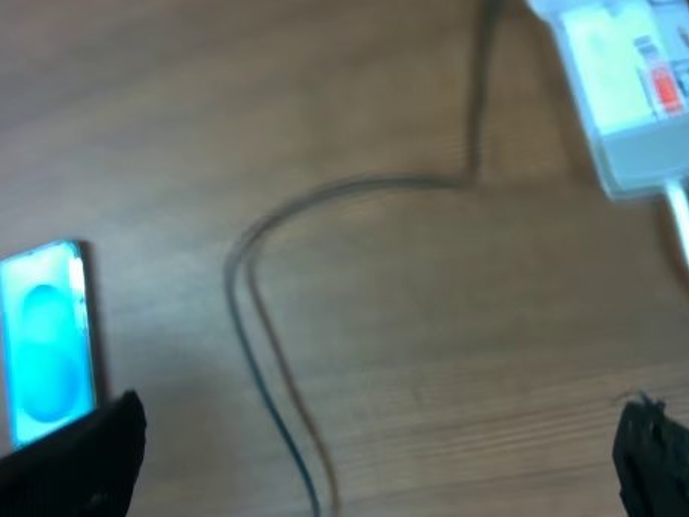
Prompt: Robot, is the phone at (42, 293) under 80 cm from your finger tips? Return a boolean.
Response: true

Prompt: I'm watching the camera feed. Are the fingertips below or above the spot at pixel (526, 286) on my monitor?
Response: below

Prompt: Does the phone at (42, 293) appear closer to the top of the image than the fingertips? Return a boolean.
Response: true

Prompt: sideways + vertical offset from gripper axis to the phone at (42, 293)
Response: 23.7 cm left, 10.0 cm down

